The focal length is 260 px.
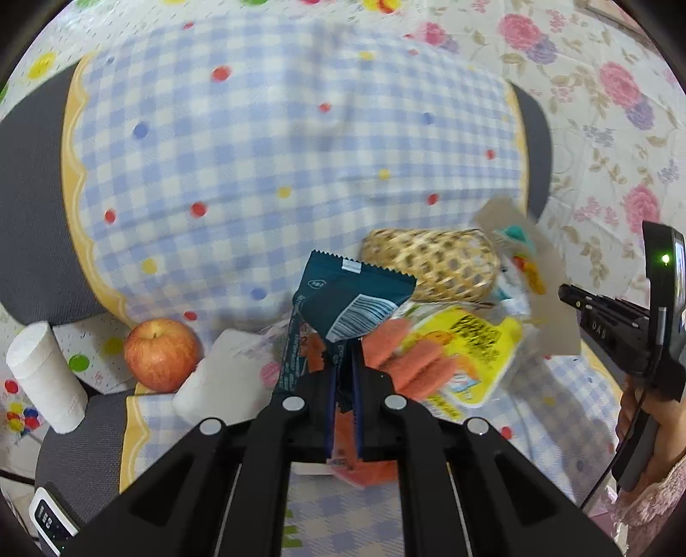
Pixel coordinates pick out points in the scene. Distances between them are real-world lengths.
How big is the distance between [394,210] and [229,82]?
8.26 inches

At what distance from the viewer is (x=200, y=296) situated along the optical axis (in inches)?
9.09

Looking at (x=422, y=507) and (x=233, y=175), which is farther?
(x=233, y=175)

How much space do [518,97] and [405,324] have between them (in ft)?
1.415

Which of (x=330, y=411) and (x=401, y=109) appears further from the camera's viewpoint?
(x=401, y=109)

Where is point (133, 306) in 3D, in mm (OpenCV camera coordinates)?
(-206, 17, 201)

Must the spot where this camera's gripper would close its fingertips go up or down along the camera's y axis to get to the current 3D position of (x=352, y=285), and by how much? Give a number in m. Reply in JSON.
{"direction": "up", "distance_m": 0.036}

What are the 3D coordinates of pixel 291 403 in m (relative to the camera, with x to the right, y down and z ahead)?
(-0.015, 0.033, 0.071)

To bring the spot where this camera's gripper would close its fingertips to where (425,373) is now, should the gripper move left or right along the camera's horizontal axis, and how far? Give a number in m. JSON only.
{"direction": "right", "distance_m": 0.054}

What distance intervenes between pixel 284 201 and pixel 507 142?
0.339 m

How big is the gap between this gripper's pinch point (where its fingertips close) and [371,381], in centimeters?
4.8

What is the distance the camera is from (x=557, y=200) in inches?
16.51

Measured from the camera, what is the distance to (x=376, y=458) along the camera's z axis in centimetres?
6.1

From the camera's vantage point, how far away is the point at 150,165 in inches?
5.87

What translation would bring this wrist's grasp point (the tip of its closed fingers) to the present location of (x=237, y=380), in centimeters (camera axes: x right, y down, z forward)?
(-8.3, 3.8, 5.8)

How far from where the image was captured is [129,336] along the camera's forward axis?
0.199 meters

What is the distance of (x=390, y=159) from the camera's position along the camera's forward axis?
0.806ft

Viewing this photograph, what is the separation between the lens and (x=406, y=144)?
24.5 cm

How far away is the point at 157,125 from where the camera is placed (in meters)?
0.139

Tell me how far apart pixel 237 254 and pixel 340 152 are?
0.131m

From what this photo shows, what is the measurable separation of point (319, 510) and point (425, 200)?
0.319 meters

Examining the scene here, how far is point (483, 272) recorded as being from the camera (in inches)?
9.82

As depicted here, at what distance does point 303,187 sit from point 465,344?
18.7 centimetres

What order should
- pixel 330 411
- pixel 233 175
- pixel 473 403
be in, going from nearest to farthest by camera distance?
pixel 330 411
pixel 473 403
pixel 233 175

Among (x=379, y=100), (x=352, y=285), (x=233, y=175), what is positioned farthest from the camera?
(x=379, y=100)

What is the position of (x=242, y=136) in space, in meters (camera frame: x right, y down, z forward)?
(-0.077, -0.118, 0.169)

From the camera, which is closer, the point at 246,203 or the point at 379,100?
the point at 246,203
